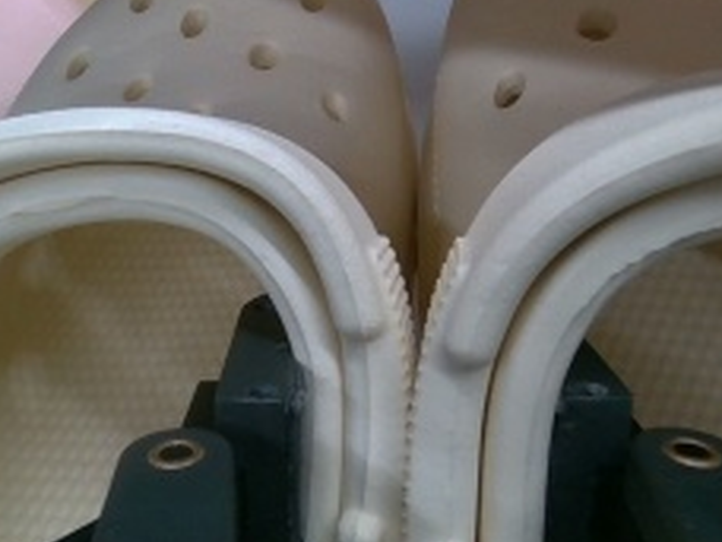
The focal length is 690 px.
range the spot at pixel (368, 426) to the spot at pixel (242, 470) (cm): 1.6
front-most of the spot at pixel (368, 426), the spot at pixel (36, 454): spot at pixel (368, 426)
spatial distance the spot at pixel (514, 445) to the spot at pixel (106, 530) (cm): 4.3
